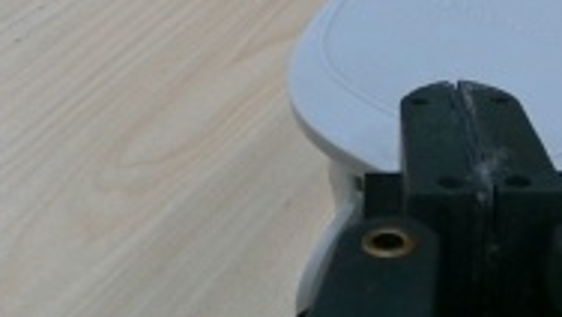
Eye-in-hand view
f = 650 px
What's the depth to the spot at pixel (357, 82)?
12.3 centimetres
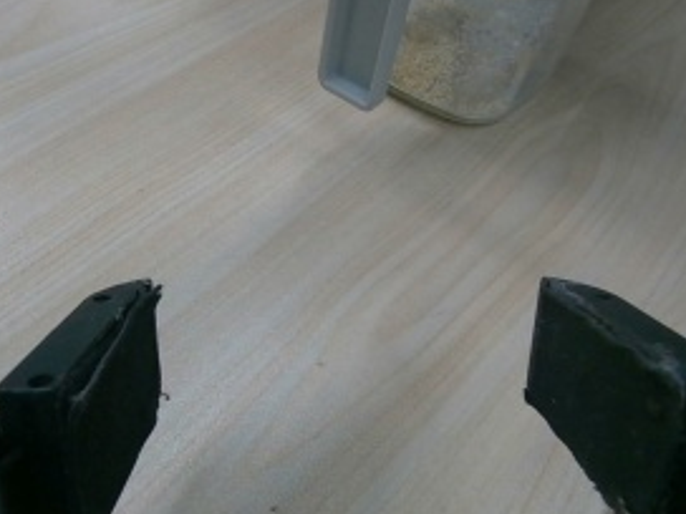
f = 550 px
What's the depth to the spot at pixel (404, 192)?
18.2 centimetres
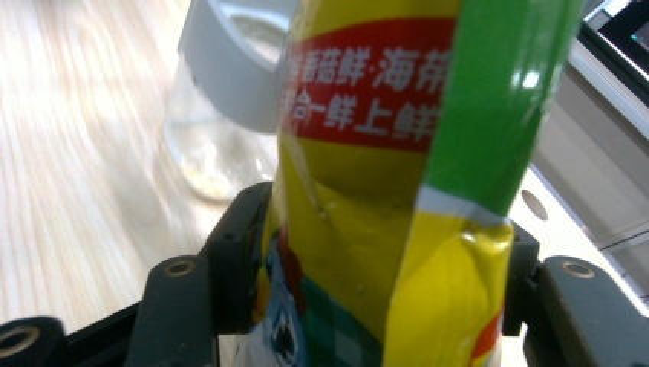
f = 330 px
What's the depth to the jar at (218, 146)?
22.9 centimetres
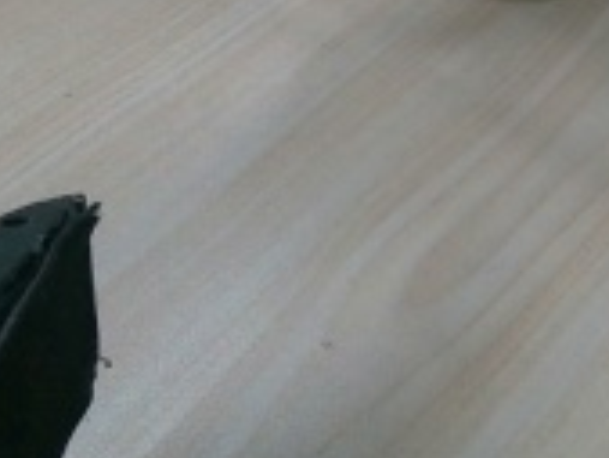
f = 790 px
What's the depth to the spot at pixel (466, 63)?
18.2 centimetres
